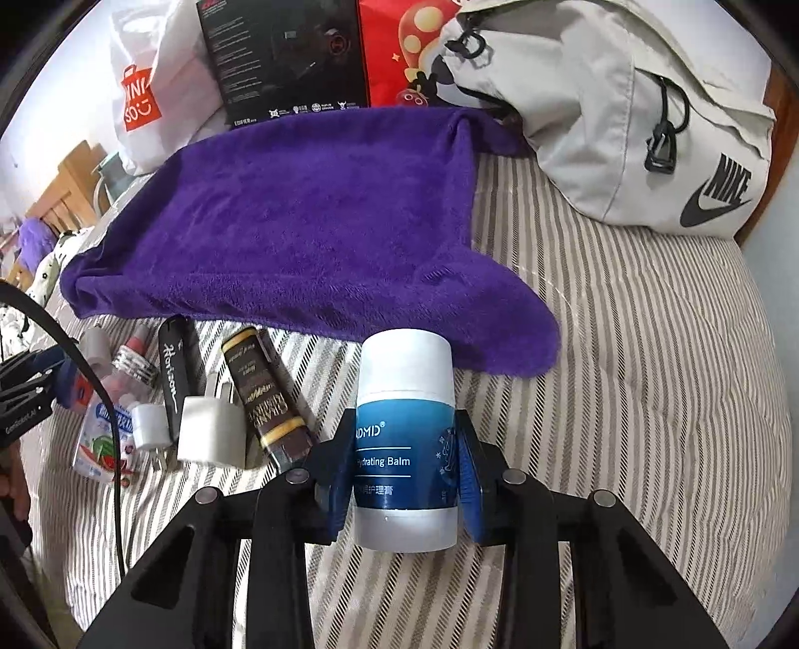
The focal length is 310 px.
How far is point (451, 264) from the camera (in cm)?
11.6
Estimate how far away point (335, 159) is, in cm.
22.6
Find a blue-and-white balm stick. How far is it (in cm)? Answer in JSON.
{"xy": [406, 440], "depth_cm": 8.9}
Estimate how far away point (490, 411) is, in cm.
12.8
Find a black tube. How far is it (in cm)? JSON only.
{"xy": [175, 375], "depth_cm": 13.1}
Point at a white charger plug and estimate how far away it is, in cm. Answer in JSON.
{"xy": [212, 435], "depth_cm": 10.2}
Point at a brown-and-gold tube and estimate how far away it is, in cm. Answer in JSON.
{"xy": [262, 400], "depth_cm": 12.4}
